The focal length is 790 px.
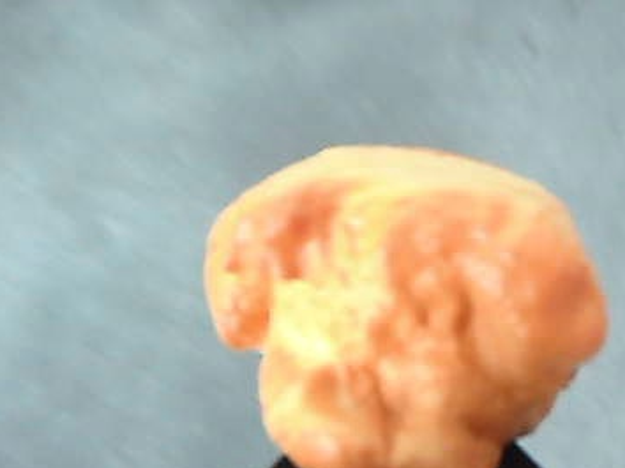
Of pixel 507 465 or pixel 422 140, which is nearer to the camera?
pixel 507 465

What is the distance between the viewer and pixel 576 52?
305 mm

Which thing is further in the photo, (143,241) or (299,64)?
(143,241)

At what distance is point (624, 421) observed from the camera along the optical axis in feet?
0.886

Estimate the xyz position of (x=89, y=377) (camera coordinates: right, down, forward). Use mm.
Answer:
(-109, 70, 410)

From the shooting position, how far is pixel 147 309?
0.399 meters

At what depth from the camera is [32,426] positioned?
1.386ft

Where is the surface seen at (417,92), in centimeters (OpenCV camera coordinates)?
(4.5, -6.1, 34.1)

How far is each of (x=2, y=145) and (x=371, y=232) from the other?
0.441 metres

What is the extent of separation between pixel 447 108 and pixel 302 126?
73mm

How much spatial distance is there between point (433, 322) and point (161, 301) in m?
0.327

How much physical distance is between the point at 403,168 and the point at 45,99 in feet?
1.358

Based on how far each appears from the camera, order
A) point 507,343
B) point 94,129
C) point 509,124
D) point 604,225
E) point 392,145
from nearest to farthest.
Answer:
point 507,343 → point 604,225 → point 509,124 → point 392,145 → point 94,129

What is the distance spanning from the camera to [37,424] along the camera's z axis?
42.1cm

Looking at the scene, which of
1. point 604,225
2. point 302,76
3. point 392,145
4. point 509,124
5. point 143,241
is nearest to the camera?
point 604,225

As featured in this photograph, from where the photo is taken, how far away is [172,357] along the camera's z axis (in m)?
0.385

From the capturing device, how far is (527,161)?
0.309 m

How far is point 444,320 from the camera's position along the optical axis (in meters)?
0.081

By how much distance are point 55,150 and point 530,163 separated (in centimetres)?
27.2

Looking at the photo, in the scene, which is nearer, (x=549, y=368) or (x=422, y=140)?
(x=549, y=368)

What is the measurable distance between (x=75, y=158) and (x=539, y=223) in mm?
396

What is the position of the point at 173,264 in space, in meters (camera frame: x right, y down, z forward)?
(-0.067, 0.015, 0.397)

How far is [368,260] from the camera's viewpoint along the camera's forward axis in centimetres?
8.4
